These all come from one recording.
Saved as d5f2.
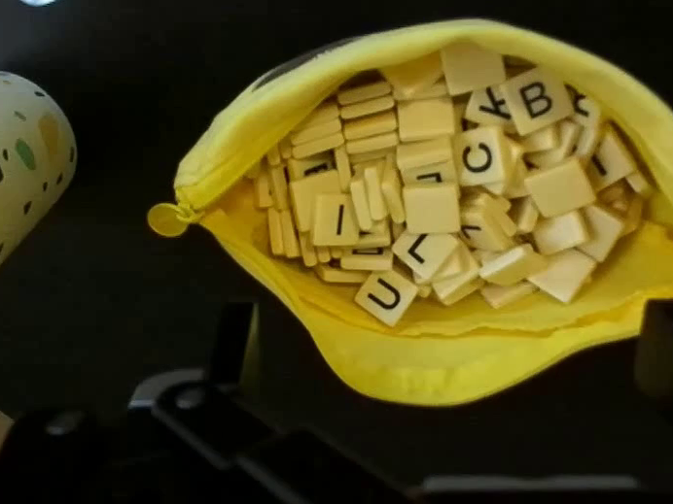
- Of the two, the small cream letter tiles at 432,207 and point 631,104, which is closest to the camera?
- point 631,104
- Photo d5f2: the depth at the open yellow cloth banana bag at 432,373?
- 10.0 inches
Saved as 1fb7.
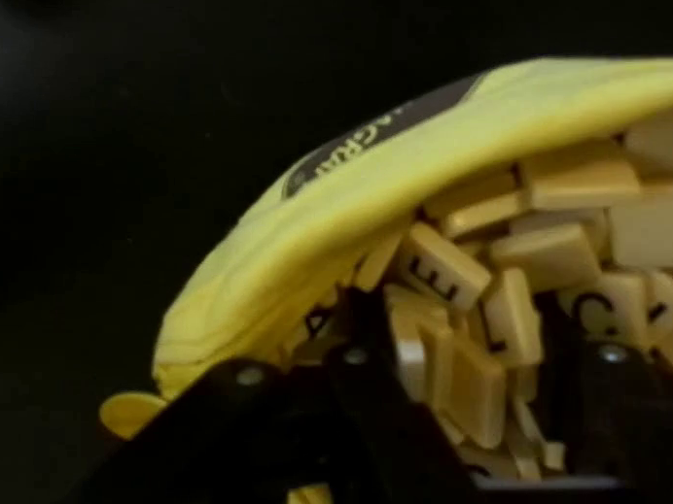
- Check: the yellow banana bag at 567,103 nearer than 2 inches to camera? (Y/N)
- N
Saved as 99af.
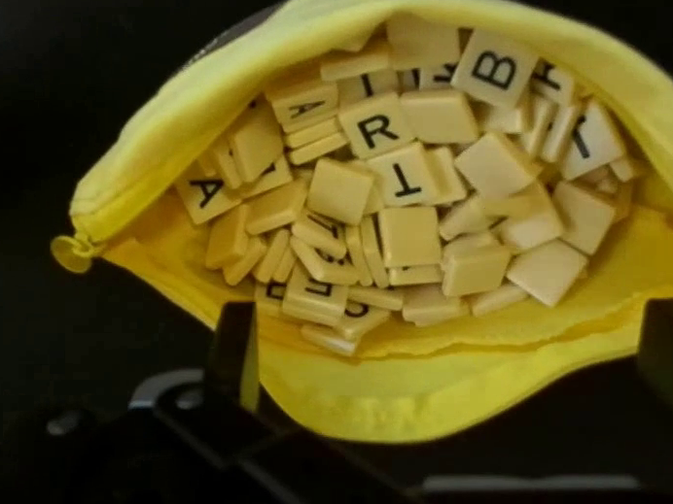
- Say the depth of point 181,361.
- 11.1 inches
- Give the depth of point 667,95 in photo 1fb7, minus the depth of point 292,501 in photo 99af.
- 1.1 inches
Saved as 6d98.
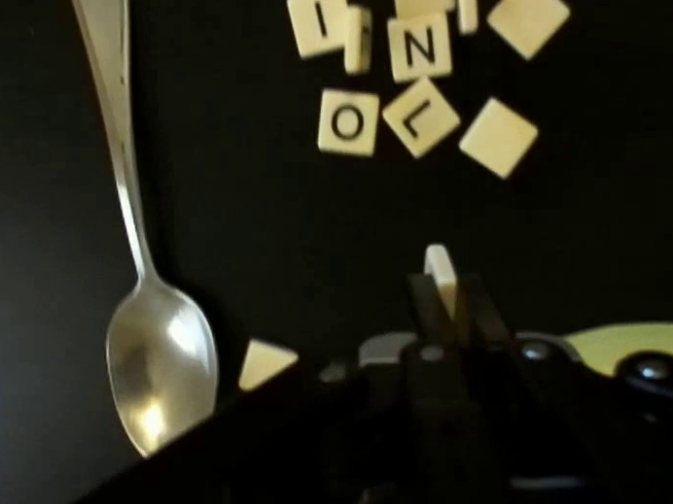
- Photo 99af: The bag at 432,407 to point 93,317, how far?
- 5.5 inches
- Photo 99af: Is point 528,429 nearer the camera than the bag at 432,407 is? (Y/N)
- N
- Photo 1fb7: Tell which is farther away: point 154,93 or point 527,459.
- point 154,93
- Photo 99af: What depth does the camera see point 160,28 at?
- 8.8 inches
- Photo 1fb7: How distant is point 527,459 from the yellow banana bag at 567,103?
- 2.8 inches
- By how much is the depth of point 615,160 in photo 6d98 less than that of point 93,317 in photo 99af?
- 1.5 inches
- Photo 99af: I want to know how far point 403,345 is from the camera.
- 9.0 inches
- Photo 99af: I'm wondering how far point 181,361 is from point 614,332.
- 6.5 inches
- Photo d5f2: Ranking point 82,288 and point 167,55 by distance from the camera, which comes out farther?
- point 82,288
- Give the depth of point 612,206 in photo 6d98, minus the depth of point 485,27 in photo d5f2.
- 1.4 inches
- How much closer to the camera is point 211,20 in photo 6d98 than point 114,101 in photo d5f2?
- 1.9 inches
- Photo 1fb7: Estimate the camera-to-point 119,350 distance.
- 7.7 inches
